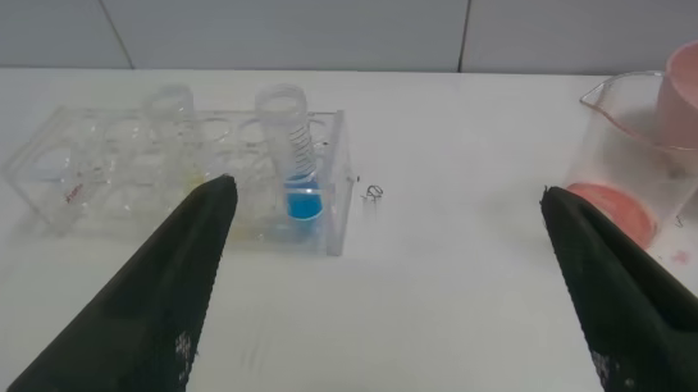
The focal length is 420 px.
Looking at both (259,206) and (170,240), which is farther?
(259,206)

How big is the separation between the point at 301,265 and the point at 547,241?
187 millimetres

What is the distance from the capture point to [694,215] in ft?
1.041

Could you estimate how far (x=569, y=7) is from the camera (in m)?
0.408

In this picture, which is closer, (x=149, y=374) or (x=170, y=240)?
(x=149, y=374)

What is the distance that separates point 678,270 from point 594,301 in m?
0.264

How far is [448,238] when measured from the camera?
318 mm

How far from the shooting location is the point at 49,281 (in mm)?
315

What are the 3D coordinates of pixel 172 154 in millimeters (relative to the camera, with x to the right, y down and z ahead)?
(-130, -30, 309)

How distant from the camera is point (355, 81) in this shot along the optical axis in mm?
477

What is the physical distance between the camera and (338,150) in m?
0.313

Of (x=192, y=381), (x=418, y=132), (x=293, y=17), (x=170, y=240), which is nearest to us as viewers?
(x=170, y=240)

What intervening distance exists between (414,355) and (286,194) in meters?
0.136

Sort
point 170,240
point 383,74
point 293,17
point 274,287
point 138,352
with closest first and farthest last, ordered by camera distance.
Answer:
1. point 138,352
2. point 170,240
3. point 274,287
4. point 293,17
5. point 383,74

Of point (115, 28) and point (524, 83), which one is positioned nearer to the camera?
point (524, 83)

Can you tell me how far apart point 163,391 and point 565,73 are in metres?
0.501

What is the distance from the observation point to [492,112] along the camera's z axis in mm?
424

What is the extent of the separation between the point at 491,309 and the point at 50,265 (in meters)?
0.334

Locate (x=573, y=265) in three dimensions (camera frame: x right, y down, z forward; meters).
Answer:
(0.056, 0.017, 0.102)

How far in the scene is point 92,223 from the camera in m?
0.351

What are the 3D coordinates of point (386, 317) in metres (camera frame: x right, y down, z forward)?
(0.025, 0.082, 0.277)

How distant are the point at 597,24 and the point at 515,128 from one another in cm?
13.8

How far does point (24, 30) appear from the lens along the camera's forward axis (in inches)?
19.98
